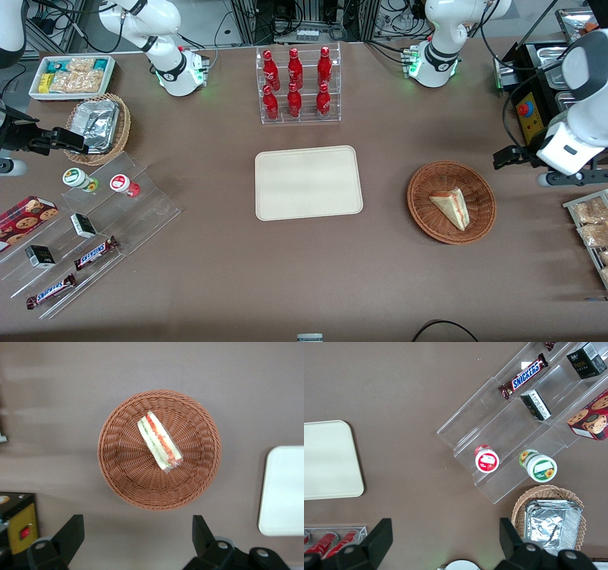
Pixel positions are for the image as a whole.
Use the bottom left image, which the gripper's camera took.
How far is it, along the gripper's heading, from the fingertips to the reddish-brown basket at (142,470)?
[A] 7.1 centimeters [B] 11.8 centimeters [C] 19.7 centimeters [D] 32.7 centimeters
D
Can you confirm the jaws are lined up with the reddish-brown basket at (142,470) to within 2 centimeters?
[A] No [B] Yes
A
